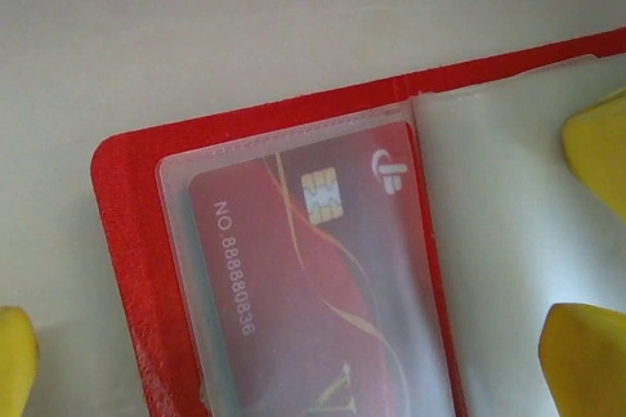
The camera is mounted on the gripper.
### Fingertips to the red credit card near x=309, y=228, what's the distance (inches)?
0.8in

